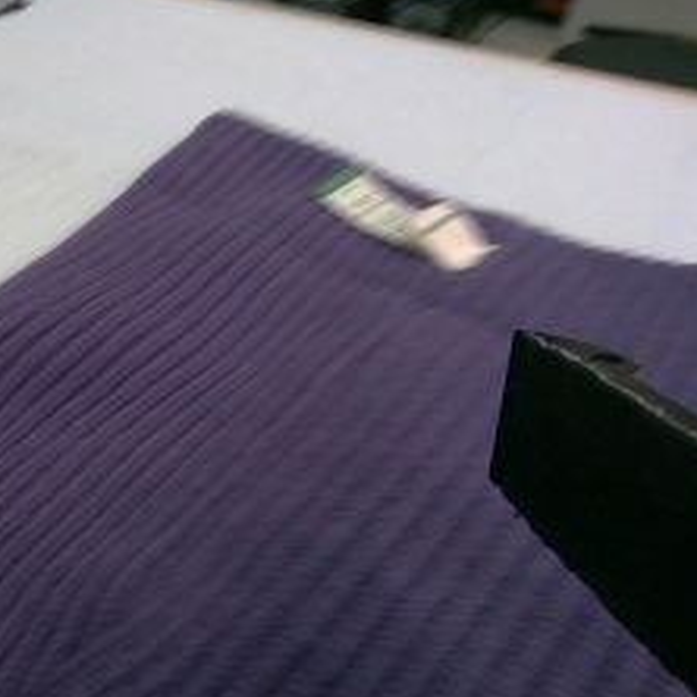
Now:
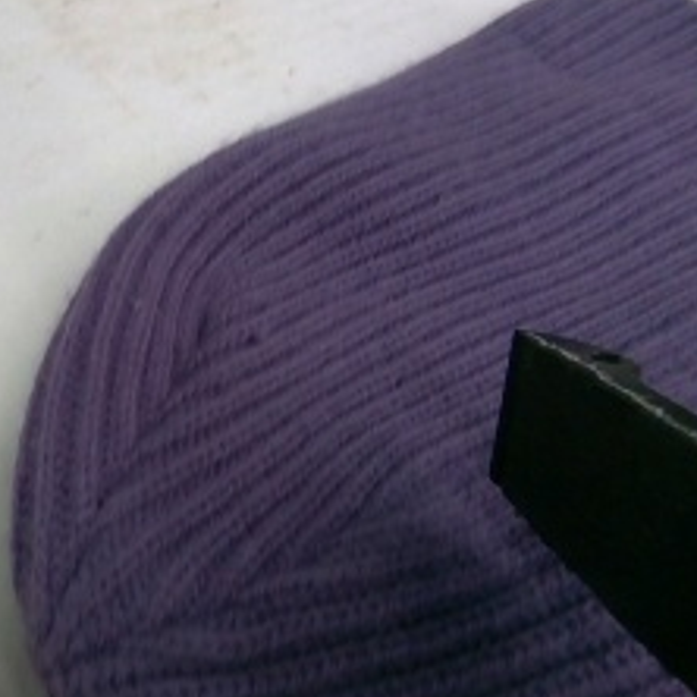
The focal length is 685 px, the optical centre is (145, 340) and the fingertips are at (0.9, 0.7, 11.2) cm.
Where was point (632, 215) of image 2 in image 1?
[268, 307]
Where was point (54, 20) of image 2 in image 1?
out of view
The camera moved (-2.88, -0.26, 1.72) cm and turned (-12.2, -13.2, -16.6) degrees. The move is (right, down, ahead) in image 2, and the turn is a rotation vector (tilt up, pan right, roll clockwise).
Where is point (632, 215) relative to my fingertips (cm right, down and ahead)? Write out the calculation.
In image 1: (268, 307)
Lens distortion: small
Without the rotation = (268, 307) rotated by (12.2, 13.2, 16.6) degrees = (473, 216)
Disparity in x = 473 − 632 = -159 px
Pixels from centre = 473 − 145 = 328 px
Depth = (focal length × move right − pixels from centre × move ahead) / disparity = (685 × (-2.88) − 328 × 1.72) / (-159) = (-1972.8 − 564.16) / (-159) = -2536.96 / (-159) = 16.0 cm
Right of the camera ≈ 11.6 cm
Down from the camera ≈ -3.0 cm
From the fingertips = (right, down, depth) − fingertips = (11.6, -3.0, 16.0) − (0.9, 0.7, 11.2) = (10.7, -3.7, 4.8) cm
Between the fingers? no
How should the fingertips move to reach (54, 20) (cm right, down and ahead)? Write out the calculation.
In image 1: out of view, so can't triangulate
Depth by eye ≈ 23.5 cm
Right of the camera = (x − centre x) × depth / focal length = (54 − 145) × 23.5 / 685 = -3.1 cm
Down from the camera = (y − centre y) × depth / focal length = (20 − 340) × 23.5 / 685 = -11.0 cm
From the fingertips = (right, down, depth) − fingertips = (-3.1, -11.0, 23.5) − (0.9, 0.7, 11.2) = (-4.0, -11.7, 12.3) cm
Between the fingers? no
